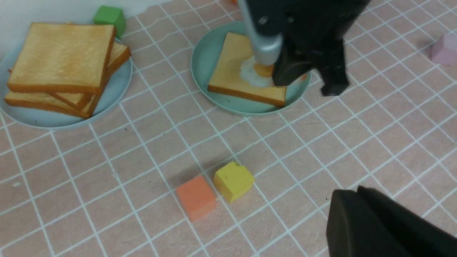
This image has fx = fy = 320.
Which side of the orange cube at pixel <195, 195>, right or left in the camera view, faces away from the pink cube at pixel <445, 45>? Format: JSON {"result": "left"}
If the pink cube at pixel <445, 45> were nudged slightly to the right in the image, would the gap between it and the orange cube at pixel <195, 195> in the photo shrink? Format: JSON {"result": "no"}
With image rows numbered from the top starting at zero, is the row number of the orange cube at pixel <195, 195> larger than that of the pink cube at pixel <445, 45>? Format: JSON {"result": "yes"}
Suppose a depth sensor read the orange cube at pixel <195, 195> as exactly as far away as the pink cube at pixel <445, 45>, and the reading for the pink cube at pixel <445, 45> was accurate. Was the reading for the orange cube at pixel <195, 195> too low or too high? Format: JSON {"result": "too high"}
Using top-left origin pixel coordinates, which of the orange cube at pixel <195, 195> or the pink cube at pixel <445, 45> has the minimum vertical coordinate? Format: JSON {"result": "the pink cube"}
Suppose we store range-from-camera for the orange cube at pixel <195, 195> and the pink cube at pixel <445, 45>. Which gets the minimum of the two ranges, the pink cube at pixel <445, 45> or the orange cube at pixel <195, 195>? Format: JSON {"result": "the orange cube"}
